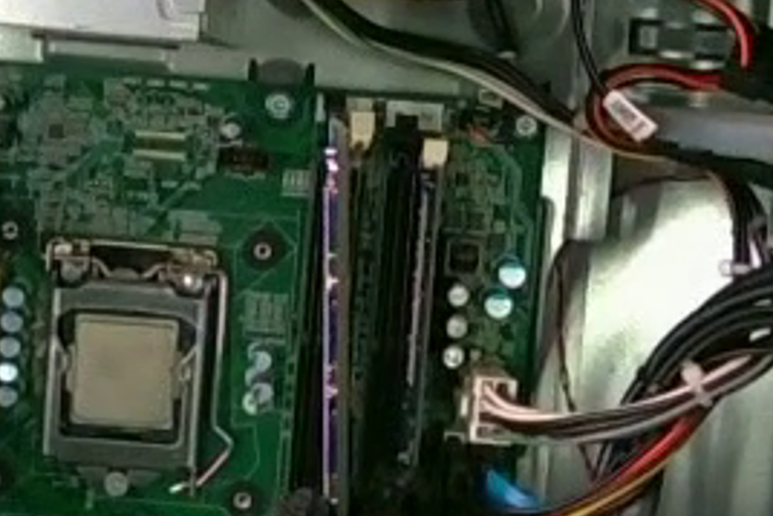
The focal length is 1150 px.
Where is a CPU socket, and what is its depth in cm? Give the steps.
Position in the image: (137, 324)
Opposite edges: (129, 468), (137, 246)
Span in the image = sqrt((137 - 129)**2 + (468 - 246)**2) = 222 px
Physical span ~ 6.5 cm
Depth = focal length * physical span / span in the image = 1150 * 6.5 / 222 = 33.7 cm
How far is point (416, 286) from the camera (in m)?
0.324
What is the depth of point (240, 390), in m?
0.338
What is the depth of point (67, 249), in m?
0.333
